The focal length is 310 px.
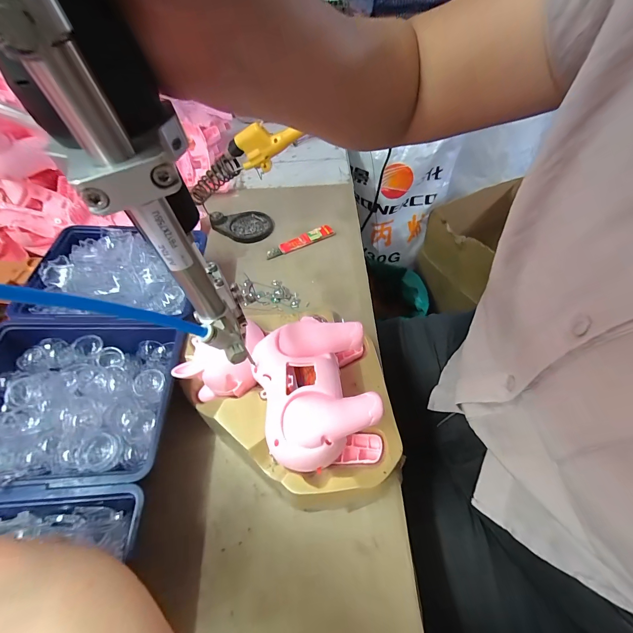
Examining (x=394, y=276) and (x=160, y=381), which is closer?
(x=160, y=381)

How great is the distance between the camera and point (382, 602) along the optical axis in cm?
21.6

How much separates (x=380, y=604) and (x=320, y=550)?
0.051 meters

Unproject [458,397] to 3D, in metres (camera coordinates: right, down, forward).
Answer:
(0.119, 0.068, 0.260)

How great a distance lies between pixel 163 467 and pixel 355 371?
0.192m

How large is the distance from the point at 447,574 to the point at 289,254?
38.6 cm

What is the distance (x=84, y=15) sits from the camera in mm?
96

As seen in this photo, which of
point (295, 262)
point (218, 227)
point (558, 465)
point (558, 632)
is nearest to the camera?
point (558, 465)

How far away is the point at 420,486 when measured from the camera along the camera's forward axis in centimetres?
32.5

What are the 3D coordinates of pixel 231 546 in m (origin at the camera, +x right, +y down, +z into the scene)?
(-0.065, 0.177, 0.237)

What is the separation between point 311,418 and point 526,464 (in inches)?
6.17

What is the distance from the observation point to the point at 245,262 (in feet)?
1.402

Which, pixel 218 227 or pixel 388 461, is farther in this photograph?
pixel 218 227

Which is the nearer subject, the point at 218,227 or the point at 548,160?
the point at 548,160

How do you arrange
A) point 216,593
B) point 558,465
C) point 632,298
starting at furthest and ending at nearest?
point 216,593 > point 558,465 > point 632,298

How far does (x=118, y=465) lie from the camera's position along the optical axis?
23.1cm

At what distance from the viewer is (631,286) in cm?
13.9

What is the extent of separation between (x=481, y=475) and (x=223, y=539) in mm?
222

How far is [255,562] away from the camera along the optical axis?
0.232 m

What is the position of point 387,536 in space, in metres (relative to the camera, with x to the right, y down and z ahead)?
(0.055, 0.171, 0.241)

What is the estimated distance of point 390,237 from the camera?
852mm

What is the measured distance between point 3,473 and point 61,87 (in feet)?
0.869

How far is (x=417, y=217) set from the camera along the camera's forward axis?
83.2cm
